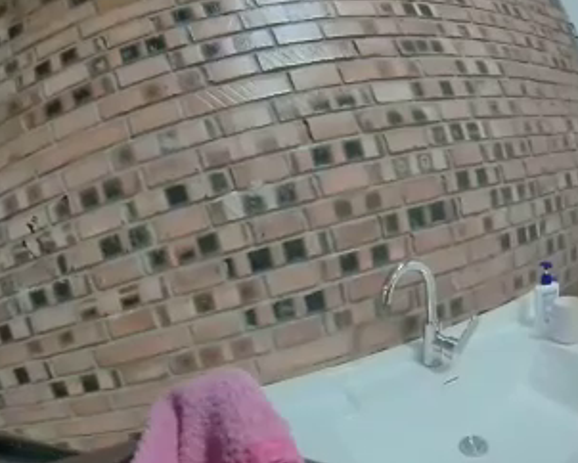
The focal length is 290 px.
I wonder if the point at 276,205 is further away from the camera than the point at 314,423.
A) No B) Yes
B)

What depth would a depth sensor at the camera report for the point at 450,301?
A) 52.0 inches B) 29.2 inches C) 16.3 inches D) 9.2 inches
B)

How far away does the point at 106,182 sit from the point where this was shot?
A) 5.1 inches B) 20.4 inches C) 2.6 inches D) 10.2 inches
B)

What is the distance between the camera and the point at 177,54?
A) 22.6 inches B) 14.5 inches
A)

distance from camera to the point at 16,152?
A) 18.2 inches B) 4.1 inches C) 8.6 inches
A)

